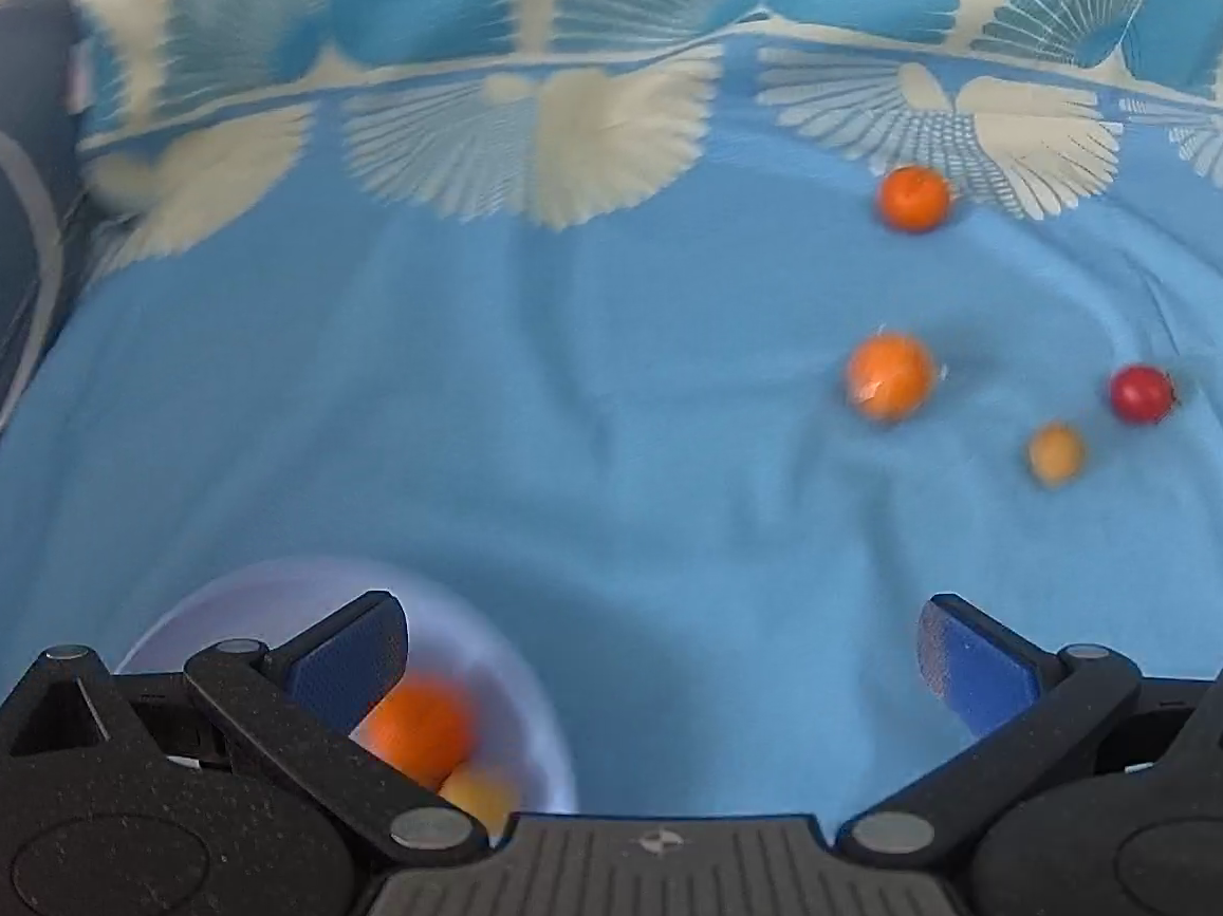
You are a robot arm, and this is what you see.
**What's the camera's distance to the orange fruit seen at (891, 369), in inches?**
Approx. 13.1 in

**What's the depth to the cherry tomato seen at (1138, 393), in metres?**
Approx. 0.337 m

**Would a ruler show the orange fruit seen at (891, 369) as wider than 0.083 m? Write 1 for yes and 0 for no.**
0

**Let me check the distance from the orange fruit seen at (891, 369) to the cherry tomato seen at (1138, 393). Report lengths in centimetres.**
Approx. 13.4 cm

